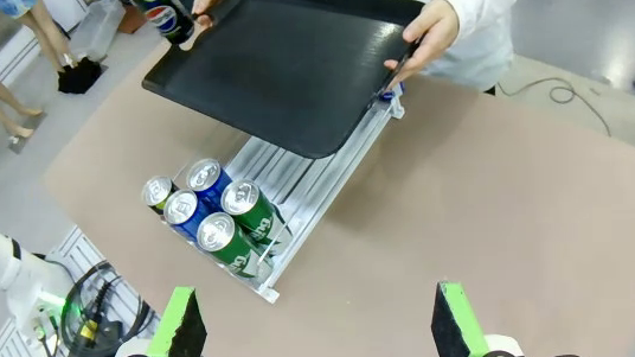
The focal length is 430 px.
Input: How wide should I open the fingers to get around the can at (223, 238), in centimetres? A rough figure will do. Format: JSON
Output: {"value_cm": 4}
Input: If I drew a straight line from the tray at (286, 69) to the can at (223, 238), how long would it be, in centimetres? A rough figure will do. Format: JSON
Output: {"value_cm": 26}
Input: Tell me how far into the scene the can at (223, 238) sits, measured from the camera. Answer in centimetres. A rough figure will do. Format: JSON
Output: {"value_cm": 50}
